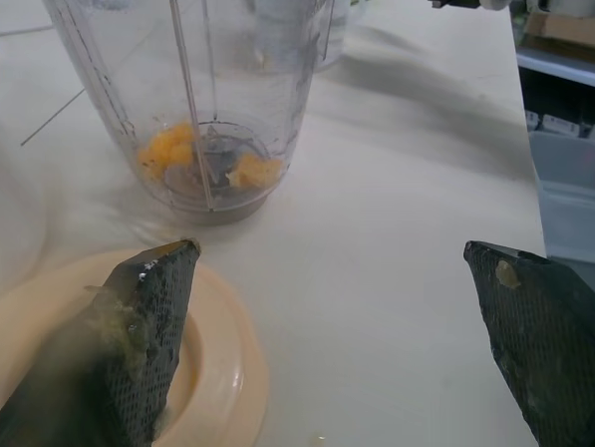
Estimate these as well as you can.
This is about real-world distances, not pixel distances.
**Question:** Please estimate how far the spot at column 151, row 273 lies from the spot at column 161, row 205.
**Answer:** 19.8 cm

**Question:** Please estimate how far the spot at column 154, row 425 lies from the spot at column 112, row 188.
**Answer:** 22.5 cm

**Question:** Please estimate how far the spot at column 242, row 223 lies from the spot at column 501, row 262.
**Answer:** 18.7 cm

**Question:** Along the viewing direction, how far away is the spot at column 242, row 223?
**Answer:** 25.3 cm

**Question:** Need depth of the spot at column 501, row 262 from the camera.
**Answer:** 8.3 cm

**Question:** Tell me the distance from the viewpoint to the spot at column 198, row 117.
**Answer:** 17.1 cm

